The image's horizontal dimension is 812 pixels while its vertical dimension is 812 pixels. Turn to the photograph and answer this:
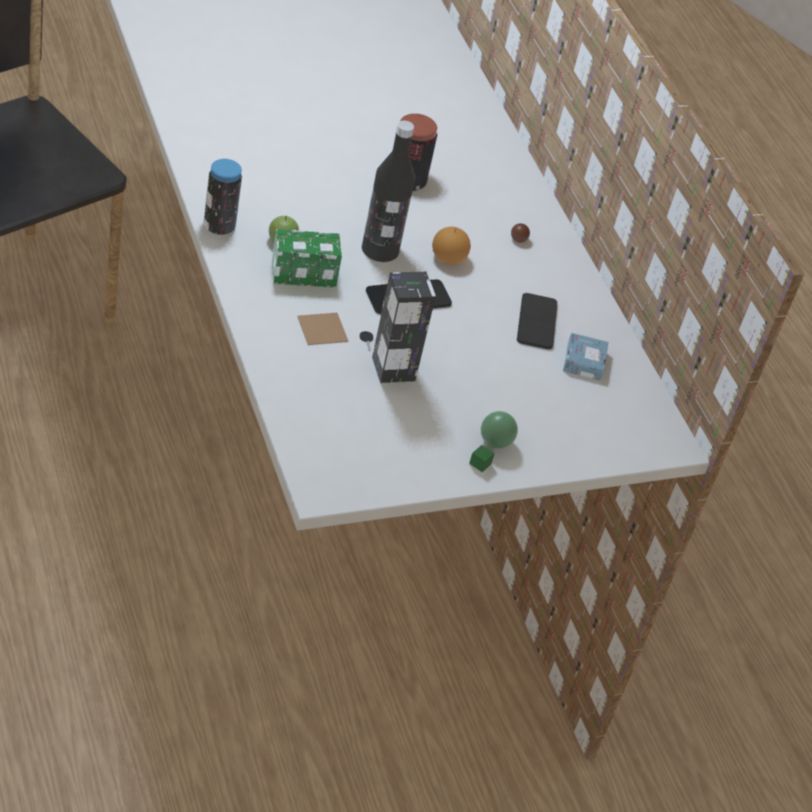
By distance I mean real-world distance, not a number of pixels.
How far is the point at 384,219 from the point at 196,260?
1528 millimetres

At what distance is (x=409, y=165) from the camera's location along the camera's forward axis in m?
3.284

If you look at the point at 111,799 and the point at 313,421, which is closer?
the point at 313,421

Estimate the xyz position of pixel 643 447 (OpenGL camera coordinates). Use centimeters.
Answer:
(43.1, -7.6, -317.0)

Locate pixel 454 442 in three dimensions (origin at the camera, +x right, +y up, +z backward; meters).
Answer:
(0.086, -0.066, -3.098)

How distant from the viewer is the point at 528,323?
334.7cm

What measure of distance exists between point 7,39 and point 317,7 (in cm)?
78.9

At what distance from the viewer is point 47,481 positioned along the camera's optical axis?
412.5cm

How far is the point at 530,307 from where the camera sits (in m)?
3.382

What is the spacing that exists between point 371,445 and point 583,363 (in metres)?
0.466

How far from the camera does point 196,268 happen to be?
474.9cm

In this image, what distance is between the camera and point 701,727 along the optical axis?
3939 millimetres

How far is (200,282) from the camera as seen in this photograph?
15.463 ft

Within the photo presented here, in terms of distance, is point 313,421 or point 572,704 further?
point 572,704

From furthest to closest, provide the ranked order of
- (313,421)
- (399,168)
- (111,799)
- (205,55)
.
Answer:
(205,55) → (111,799) → (399,168) → (313,421)

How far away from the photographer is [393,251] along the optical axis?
11.171 ft

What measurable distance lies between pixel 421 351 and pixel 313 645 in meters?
1.034
